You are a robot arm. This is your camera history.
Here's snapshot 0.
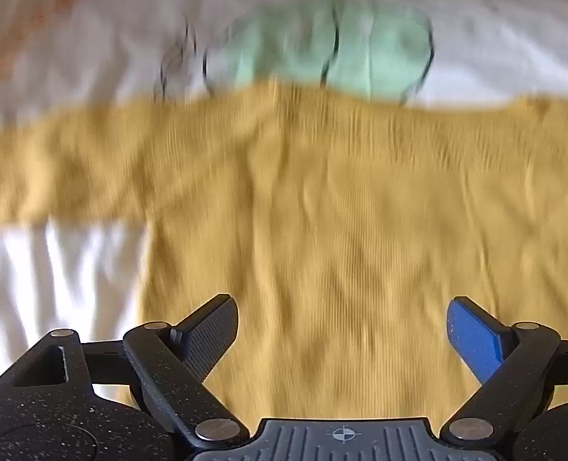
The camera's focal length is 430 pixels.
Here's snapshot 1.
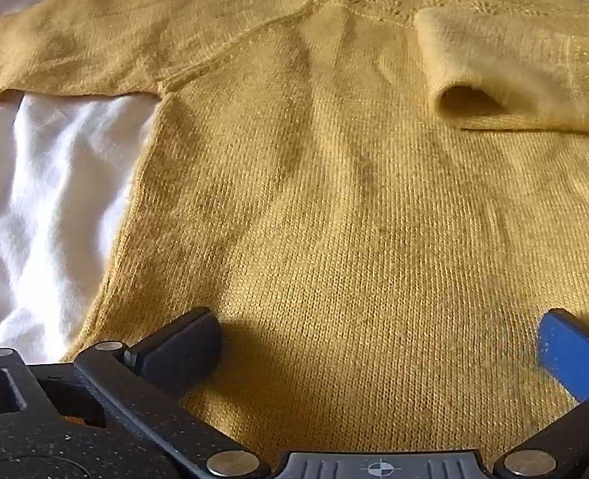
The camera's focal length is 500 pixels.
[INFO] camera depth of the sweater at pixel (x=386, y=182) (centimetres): 17
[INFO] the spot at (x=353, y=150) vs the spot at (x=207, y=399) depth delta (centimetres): 6
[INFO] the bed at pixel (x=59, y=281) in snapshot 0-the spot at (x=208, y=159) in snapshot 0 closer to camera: bed at pixel (x=59, y=281) in snapshot 0
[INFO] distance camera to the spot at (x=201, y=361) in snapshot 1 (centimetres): 12
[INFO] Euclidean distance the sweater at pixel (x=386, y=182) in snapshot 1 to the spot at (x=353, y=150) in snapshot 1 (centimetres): 2
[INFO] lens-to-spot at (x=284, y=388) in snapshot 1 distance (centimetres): 13
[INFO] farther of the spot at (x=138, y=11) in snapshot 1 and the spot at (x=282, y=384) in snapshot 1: spot at (x=138, y=11) in snapshot 1
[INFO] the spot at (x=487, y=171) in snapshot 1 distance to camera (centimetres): 17
